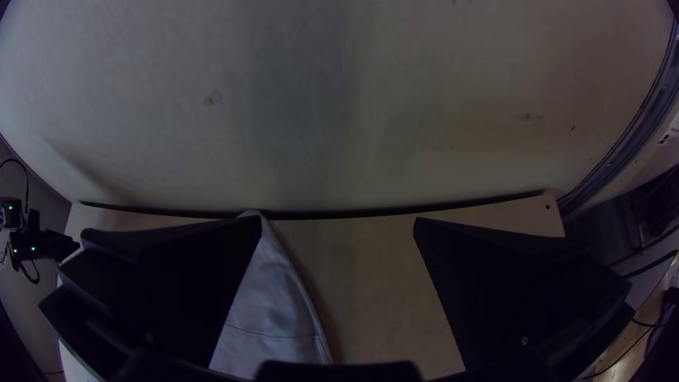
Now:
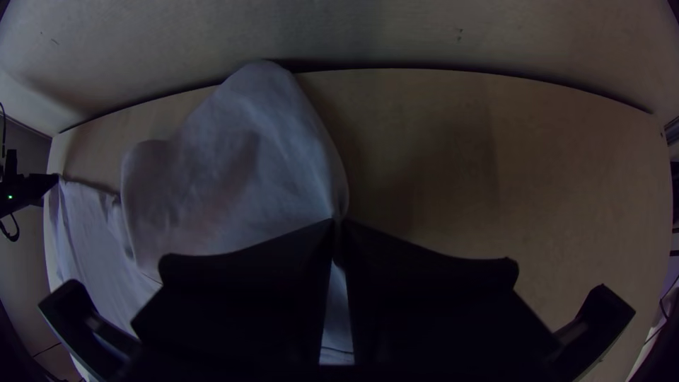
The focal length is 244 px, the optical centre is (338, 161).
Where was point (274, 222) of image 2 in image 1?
[261, 286]
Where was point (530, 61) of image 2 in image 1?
[391, 203]
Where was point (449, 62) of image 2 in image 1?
[343, 211]
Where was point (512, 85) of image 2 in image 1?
[373, 222]
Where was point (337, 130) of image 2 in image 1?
[287, 249]
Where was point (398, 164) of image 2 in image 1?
[311, 264]
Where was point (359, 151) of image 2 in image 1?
[296, 258]
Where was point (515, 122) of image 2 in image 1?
[371, 242]
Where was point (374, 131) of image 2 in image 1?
[302, 250]
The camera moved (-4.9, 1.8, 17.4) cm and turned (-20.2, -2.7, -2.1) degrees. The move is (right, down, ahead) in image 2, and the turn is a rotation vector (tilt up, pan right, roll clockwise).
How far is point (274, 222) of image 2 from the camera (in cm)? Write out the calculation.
Same point in image 1: (261, 286)
Lens distortion: too large to triangulate
Estimated depth ≈ 11.2 cm
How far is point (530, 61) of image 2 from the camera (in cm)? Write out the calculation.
Same point in image 1: (391, 203)
Lens distortion: too large to triangulate
Estimated depth ≈ 11.4 cm
